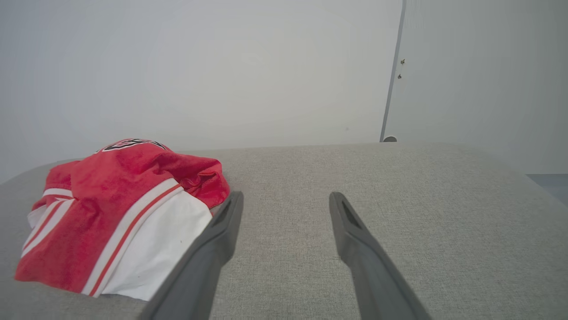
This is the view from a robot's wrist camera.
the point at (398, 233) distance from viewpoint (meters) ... 0.249
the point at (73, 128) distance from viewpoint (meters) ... 0.664
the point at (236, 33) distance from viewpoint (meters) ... 0.511
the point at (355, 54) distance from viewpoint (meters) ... 0.525
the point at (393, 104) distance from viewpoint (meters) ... 0.629
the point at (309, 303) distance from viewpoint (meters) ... 0.195
